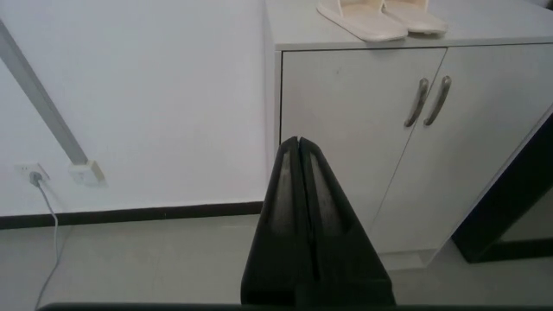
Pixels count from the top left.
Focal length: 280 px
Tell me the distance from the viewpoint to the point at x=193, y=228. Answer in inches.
43.0 inches
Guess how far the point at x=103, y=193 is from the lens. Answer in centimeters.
100.1 centimeters
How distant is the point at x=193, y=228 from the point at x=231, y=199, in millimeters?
186 millimeters
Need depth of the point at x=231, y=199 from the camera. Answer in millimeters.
1081 millimeters
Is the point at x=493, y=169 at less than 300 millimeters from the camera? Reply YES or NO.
NO
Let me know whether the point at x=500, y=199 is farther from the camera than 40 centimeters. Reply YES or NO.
YES
